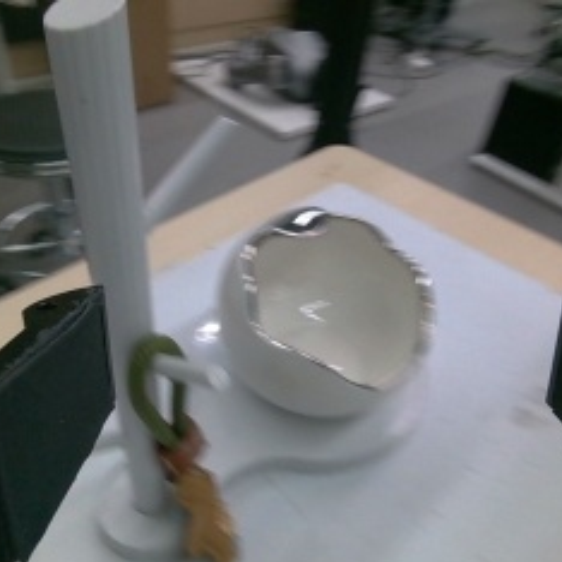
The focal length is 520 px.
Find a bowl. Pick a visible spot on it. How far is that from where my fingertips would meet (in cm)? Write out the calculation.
Where the fingertips would meet: at (323, 322), depth ~ 11.4 cm
Bowl: at (325, 301), depth ~ 36.9 cm
Forward = object depth - fingertip depth = 36.9 - 11.4 = 25.5 cm
Right of the fingertips ~ 2.3 cm
Down from the fingertips ~ 0.2 cm
Total distance = sqrt(forward**2 + right**2 + down**2) = sqrt(25.5**2 + 2.3**2 + 0.2**2) = 25.6 cm
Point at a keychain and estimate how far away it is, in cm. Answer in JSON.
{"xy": [178, 438], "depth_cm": 23.5}
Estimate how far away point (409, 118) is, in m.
2.453
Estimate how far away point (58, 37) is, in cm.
12.7
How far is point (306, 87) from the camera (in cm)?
225.6
